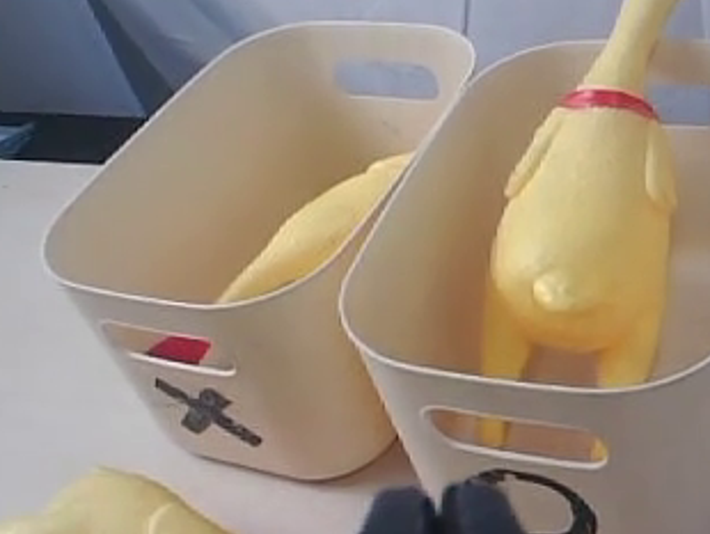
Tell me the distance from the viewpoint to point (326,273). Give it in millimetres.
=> 518 millimetres
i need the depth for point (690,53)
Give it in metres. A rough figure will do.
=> 0.58 metres
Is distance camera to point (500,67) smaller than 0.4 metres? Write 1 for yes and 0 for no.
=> 0
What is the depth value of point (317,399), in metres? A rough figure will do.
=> 0.56 metres
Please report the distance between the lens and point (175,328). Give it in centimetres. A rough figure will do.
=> 54 centimetres
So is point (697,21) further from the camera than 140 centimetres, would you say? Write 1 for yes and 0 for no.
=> 0
